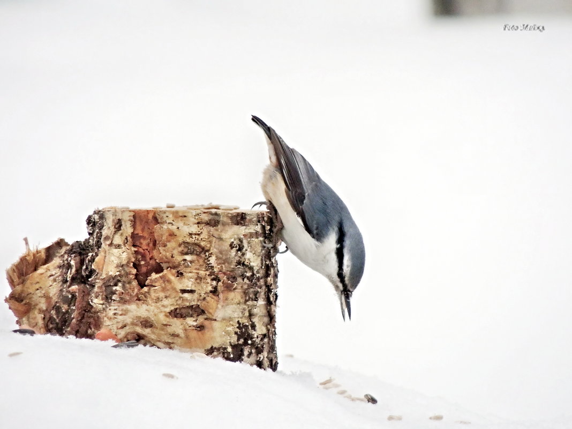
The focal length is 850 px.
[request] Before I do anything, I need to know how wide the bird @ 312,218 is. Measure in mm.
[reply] 45 mm
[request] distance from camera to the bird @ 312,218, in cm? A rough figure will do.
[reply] 53 cm
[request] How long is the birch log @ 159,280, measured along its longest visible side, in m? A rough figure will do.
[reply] 0.15 m
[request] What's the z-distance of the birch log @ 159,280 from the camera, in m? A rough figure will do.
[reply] 0.46 m
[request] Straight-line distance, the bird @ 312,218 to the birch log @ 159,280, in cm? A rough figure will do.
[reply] 12 cm
